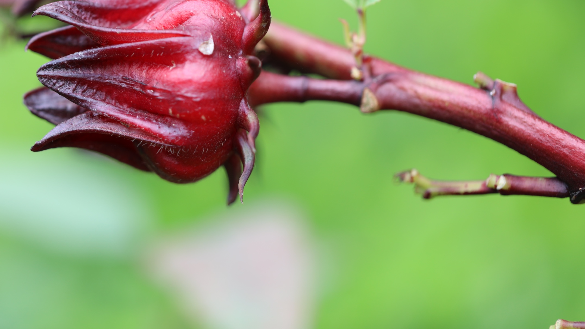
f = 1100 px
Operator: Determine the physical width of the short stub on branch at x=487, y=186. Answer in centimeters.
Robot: 0.3 centimeters
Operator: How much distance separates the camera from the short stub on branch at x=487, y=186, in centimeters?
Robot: 19.2 centimeters
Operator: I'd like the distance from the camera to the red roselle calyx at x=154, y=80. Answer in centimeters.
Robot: 19.2 centimeters
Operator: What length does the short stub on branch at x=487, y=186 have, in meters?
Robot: 0.030 meters
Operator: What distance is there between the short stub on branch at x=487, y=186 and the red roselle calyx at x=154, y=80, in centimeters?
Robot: 6.1 centimeters
